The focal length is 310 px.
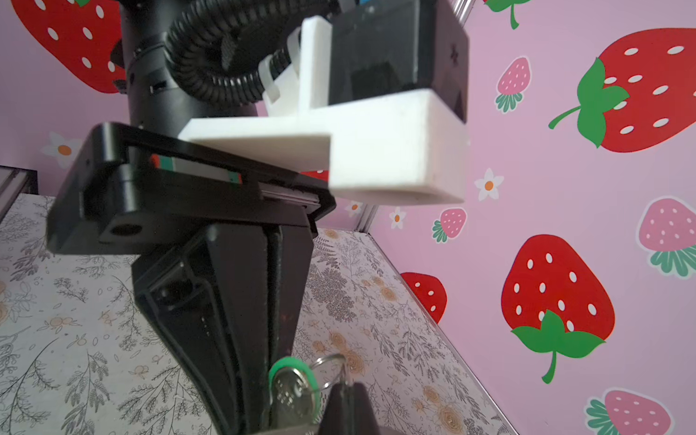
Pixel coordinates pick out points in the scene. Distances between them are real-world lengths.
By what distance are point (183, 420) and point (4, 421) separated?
14.8cm

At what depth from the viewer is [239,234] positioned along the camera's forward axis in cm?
10.7

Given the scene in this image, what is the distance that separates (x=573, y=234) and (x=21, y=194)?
0.902 meters

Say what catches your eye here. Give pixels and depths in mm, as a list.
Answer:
- green key (292, 391): 112 mm

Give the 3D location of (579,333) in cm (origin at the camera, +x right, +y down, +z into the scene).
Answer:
(36.0, 16.9, 48.5)

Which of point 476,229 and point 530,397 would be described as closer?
point 530,397

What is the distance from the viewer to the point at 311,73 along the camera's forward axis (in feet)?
0.278

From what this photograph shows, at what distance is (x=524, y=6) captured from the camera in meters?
0.618

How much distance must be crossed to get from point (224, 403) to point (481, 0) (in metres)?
0.852

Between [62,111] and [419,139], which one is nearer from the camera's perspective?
[419,139]

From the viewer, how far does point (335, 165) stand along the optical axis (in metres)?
0.079

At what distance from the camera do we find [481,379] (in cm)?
60.2

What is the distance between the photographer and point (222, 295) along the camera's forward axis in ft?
0.336

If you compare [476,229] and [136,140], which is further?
[476,229]

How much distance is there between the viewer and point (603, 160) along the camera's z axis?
48.6cm

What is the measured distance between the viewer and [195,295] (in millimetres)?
126

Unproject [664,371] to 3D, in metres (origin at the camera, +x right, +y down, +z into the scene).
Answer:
(0.412, 0.188, 0.403)

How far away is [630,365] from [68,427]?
2.209 ft
